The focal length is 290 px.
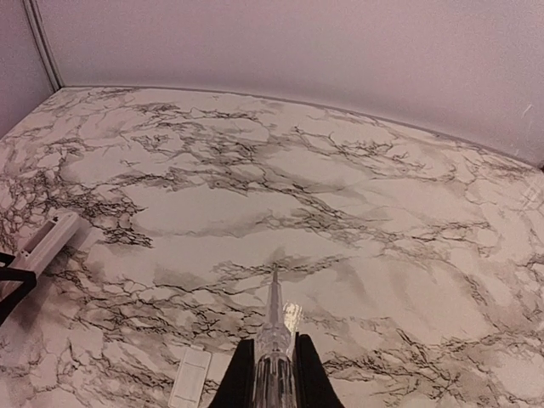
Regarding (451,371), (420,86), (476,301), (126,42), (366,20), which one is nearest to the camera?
(451,371)

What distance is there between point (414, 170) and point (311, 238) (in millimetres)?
186

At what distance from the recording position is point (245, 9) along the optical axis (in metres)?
0.408

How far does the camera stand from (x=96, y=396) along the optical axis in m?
0.185

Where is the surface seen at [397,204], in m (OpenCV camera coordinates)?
(0.155, 0.003, 0.322)

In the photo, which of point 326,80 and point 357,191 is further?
point 326,80

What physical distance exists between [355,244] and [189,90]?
1.388 ft

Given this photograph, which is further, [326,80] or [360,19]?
[326,80]

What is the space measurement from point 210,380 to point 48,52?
0.851 metres

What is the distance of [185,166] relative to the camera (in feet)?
1.222

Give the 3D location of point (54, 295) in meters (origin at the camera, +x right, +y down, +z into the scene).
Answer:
(-0.225, 0.100, 0.247)

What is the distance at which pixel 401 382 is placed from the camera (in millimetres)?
194

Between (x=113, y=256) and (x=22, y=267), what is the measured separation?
10.5 centimetres

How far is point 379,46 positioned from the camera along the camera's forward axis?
386 millimetres

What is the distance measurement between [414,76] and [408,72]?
12 millimetres

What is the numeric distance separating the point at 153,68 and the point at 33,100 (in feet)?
1.318

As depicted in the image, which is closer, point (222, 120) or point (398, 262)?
point (398, 262)

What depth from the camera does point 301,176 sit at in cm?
35.5

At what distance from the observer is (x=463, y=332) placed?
21.5 cm

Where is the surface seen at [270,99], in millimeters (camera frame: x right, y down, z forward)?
(9, -177, 484)

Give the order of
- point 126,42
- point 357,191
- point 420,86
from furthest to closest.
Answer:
point 126,42 → point 420,86 → point 357,191

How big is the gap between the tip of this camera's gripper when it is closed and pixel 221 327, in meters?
0.158

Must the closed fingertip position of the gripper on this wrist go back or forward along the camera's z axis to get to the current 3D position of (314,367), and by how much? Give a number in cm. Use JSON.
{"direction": "back", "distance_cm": 2.2}

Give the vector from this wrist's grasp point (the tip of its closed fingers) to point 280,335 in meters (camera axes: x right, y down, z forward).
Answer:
(0.003, -0.004, 0.003)

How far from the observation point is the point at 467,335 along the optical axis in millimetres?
213

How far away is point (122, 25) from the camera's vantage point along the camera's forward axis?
47.9cm

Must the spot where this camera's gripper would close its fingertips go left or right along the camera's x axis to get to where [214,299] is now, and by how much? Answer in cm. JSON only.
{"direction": "left", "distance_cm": 4.8}
